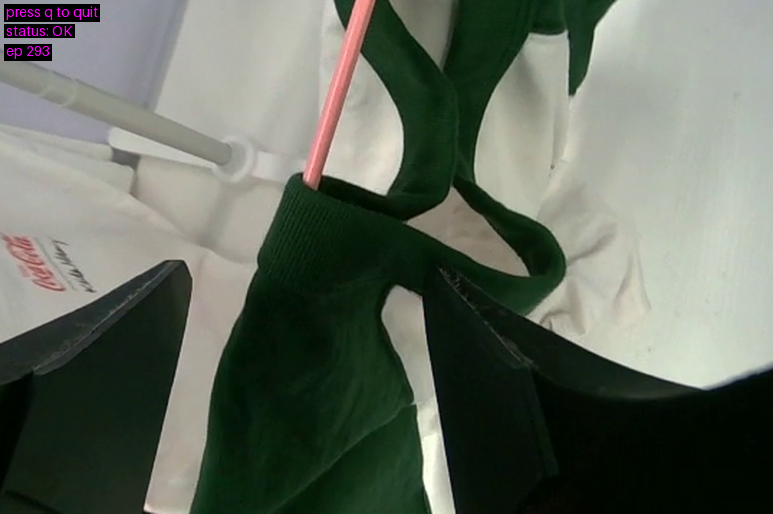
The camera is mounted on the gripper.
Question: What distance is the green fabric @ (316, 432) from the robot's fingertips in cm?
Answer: 4.7 centimeters

